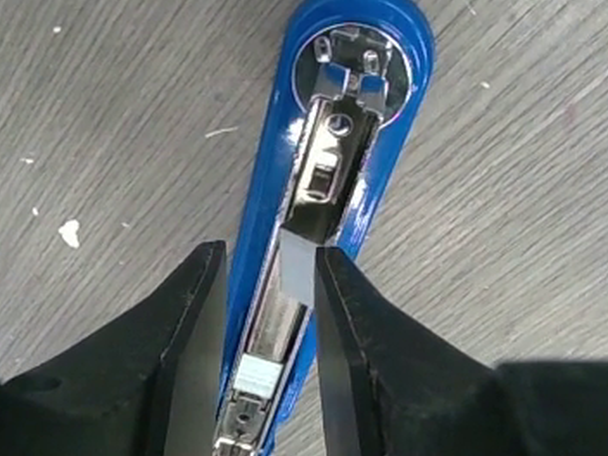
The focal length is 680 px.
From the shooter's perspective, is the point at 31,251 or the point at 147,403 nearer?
the point at 147,403

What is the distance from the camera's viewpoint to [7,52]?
17.9 cm

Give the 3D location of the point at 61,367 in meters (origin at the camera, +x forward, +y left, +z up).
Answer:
(0.081, 0.029, -0.017)

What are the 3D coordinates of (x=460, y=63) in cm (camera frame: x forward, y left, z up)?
(16.5, -3.8, 4.1)

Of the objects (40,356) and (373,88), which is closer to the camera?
(373,88)

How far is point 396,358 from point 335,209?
0.075 m

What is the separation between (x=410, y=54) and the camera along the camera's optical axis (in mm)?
154

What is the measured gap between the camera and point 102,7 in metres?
0.168

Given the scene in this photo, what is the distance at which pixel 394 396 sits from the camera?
2.65 inches

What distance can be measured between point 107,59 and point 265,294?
7.5 cm

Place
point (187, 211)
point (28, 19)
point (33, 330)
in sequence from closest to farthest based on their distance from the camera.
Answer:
point (28, 19) < point (187, 211) < point (33, 330)

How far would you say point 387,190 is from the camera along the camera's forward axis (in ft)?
0.622

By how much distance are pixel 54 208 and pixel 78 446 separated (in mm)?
174

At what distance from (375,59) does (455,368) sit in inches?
3.53

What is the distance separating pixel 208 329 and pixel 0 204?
0.127m

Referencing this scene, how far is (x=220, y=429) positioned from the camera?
217 mm

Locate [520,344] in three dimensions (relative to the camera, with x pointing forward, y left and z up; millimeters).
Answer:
(216, -67, -36)

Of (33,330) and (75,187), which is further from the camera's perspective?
(33,330)

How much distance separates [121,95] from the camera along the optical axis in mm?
182

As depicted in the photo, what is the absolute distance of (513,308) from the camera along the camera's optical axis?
0.208 meters

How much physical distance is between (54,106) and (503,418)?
17.5 cm

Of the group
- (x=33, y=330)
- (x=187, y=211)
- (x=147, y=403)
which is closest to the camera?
(x=147, y=403)

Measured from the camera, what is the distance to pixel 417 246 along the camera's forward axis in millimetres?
199
